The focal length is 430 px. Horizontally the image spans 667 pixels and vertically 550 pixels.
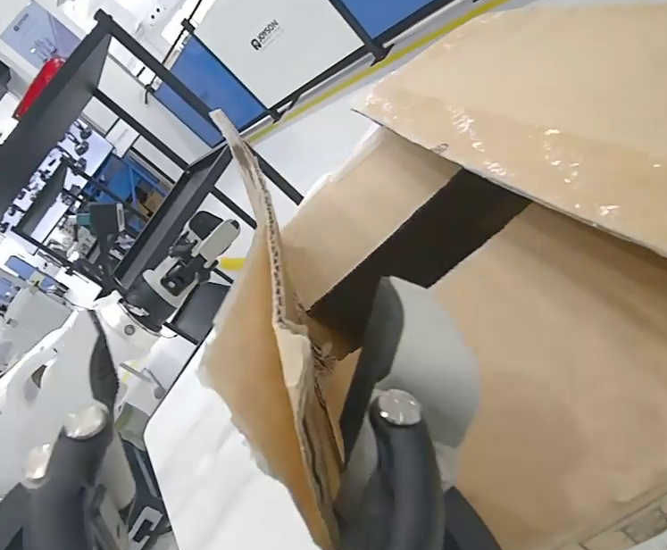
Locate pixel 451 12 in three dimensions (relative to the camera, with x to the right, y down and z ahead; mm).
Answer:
(644, -1445, 2559)

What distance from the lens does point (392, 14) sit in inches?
105.76

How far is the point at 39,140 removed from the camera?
83.4cm

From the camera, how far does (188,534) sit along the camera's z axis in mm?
464

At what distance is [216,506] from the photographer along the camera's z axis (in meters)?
0.466

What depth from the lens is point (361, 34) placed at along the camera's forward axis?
2.861m

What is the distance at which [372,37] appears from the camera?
113.81 inches

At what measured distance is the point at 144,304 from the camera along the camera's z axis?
417 millimetres

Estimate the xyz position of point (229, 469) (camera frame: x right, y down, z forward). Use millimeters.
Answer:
(-127, 238, 494)

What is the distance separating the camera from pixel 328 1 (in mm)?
2720

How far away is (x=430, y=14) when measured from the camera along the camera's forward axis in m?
2.620

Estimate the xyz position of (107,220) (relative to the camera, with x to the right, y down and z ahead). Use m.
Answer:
(-0.241, -0.052, 0.426)
